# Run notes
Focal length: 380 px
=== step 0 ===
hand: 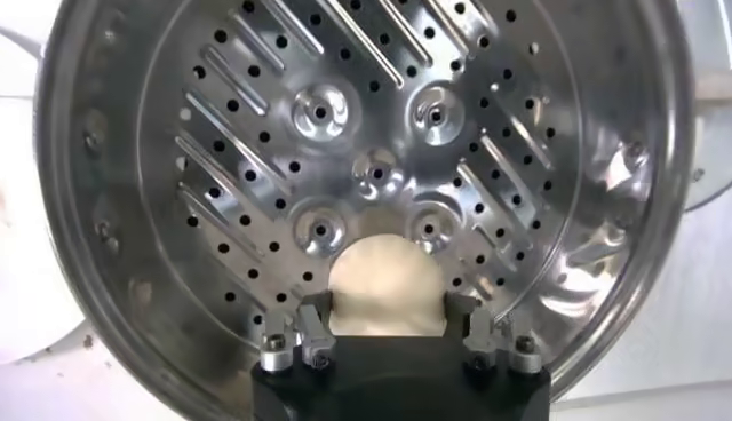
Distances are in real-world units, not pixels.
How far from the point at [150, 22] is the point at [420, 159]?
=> 16 centimetres
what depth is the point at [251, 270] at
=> 24 centimetres
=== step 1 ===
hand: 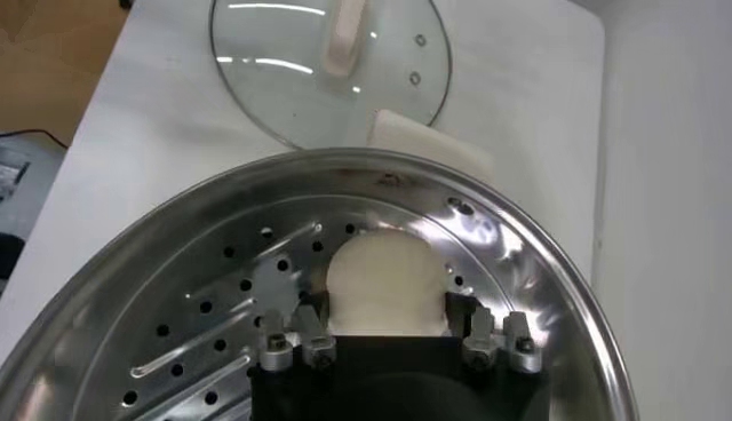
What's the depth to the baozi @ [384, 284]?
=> 22 centimetres
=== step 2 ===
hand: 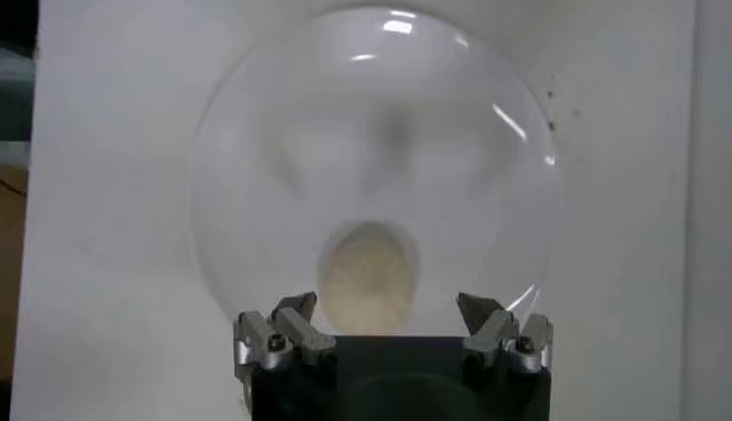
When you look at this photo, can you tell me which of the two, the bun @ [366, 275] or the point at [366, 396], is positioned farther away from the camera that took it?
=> The bun @ [366, 275]
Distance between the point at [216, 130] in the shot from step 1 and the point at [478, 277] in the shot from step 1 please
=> 29 centimetres
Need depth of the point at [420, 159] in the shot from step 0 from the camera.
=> 23 centimetres
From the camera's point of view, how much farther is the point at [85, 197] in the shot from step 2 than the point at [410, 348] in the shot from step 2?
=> 15 centimetres
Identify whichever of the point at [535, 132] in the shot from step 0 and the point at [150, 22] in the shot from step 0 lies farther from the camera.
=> The point at [535, 132] in the shot from step 0
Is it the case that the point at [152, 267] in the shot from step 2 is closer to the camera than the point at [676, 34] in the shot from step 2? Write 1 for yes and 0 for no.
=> 1
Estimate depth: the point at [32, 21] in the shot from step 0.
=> 31 centimetres
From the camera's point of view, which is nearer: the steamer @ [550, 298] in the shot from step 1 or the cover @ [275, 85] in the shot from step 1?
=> The steamer
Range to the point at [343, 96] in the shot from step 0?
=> 22 centimetres
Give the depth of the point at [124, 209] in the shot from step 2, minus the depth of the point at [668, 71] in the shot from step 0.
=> 9 centimetres
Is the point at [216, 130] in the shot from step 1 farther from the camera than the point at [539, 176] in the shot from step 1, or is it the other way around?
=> The point at [539, 176] in the shot from step 1
